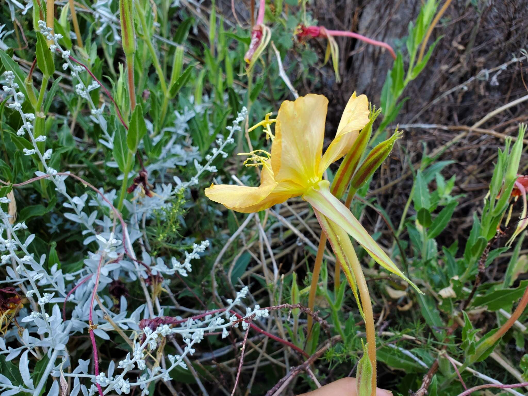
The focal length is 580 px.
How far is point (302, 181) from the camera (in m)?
0.170
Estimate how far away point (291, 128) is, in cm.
16.1
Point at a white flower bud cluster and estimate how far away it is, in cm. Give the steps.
Pixel: (215, 151)
Endpoints: (184, 187), (247, 109)
Apparent span = √((247 - 184)² + (187 - 109)²) = 100 px
True span ≈ 4.1 cm
Distance = focal length × true span / apparent span = 580 × 4.1 / 100 = 23.8 cm
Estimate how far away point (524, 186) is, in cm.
23.0
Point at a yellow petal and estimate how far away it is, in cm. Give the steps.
Pixel: (299, 139)
Endpoints: (291, 180), (307, 95)
Apparent span = √((307 - 291)² + (180 - 95)²) = 86 px
True span ≈ 2.5 cm
Distance = focal length × true span / apparent span = 580 × 2.5 / 86 = 16.9 cm
